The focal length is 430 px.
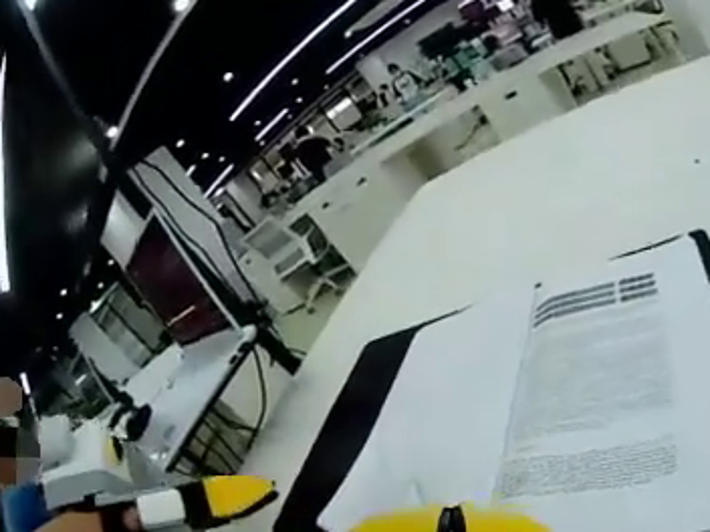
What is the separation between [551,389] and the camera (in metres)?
0.308

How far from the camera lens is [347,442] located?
1.538ft

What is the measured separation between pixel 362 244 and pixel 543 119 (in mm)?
1526

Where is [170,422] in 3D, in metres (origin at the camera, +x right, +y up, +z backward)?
(-0.315, -0.240, -0.623)

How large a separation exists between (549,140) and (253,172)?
19.312 ft

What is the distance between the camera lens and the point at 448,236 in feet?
2.558

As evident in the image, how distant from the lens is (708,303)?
252 millimetres

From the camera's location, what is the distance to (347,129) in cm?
596.0

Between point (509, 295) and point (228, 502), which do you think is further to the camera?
point (509, 295)

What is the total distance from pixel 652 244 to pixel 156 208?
2.144 feet

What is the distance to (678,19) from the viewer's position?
1.830 m

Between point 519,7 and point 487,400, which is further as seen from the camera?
point 519,7

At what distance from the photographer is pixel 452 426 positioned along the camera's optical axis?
1.185 feet

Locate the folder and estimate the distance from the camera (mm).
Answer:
[587, 377], 289 mm

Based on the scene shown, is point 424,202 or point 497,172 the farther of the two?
point 424,202

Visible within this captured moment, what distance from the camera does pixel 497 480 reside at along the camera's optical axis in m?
0.273

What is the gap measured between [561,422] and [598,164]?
50.6cm

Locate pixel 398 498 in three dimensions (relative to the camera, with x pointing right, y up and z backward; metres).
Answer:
(0.032, -0.203, -0.332)
